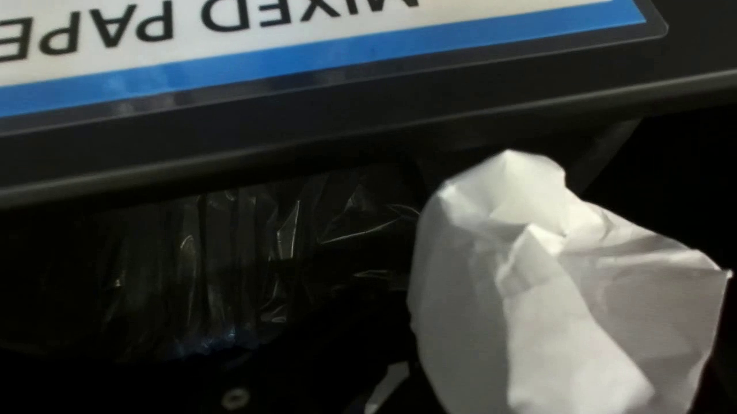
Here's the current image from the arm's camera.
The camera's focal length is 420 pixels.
which farther the rubbish bin seen at 356,130 vs the shiny plastic liner seen at 195,269: the shiny plastic liner
the rubbish bin seen at 356,130 ↔ the shiny plastic liner seen at 195,269 distance: 16.2 inches
distance from camera to the surface at 217,214: 19.9 inches
